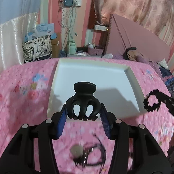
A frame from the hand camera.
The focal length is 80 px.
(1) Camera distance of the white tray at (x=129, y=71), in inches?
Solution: Its depth is about 14.3 inches.
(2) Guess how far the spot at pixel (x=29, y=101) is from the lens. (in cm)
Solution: Depth: 20.9 centimeters.
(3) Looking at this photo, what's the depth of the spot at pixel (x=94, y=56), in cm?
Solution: About 96.7 centimeters from the camera.
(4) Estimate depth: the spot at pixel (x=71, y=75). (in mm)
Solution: Looks like 303 millimeters.
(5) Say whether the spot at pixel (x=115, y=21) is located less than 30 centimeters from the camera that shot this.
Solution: No.
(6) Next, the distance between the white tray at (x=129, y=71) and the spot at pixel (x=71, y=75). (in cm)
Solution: The distance is about 27.3 centimeters.
